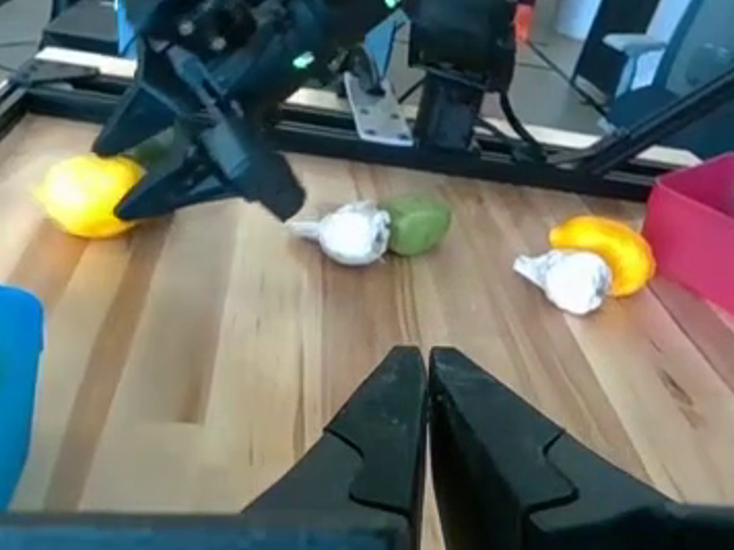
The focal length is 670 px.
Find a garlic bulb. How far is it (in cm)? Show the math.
Pixel: (574, 277)
Edges: (562, 252), (562, 310)
Size in the image = 310 - 252 = 58 px
Real size ≈ 3.8 cm
Distance from the camera = focal length × real size / size in the image = 670 × 3.8 / 58 = 43.9 cm
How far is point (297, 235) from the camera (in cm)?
47.1
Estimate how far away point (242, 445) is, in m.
0.303
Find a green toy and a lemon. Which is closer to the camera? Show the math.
Green toy: at (417, 211), depth ≈ 46.1 cm
Lemon: at (87, 180), depth ≈ 39.8 cm
Compare the depths: 39.8 < 46.1
Closer: lemon
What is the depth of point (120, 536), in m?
0.034
